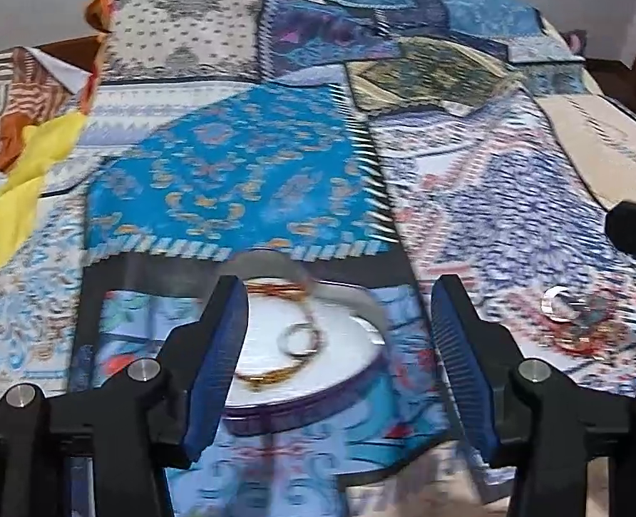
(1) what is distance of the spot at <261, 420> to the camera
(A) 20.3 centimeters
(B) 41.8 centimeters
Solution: A
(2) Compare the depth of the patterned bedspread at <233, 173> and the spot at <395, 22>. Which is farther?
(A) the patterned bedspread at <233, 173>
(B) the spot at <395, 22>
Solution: B
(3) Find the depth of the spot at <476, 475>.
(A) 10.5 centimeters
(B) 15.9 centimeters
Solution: B
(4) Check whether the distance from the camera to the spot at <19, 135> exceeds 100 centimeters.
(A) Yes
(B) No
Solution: B
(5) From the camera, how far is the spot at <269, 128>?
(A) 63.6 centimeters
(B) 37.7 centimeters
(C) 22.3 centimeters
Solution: B
